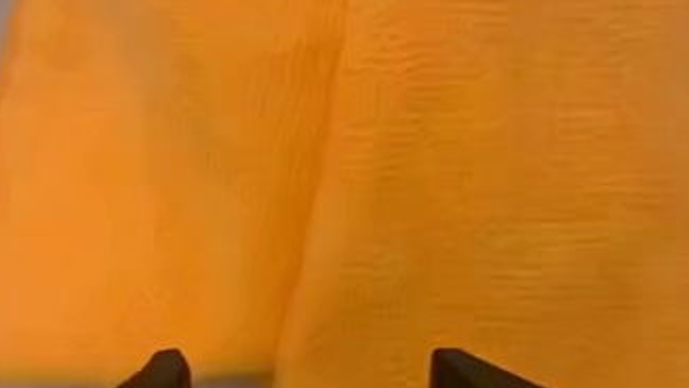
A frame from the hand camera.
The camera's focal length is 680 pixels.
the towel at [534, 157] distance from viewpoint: 0.138m
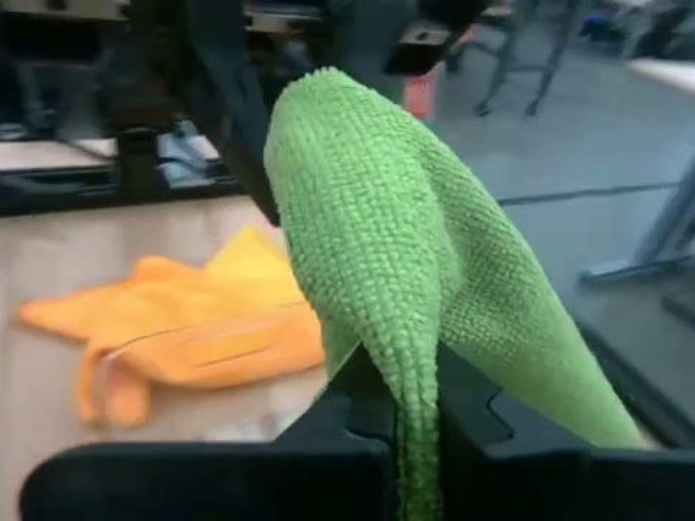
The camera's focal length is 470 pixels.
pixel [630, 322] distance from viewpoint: 1.950m
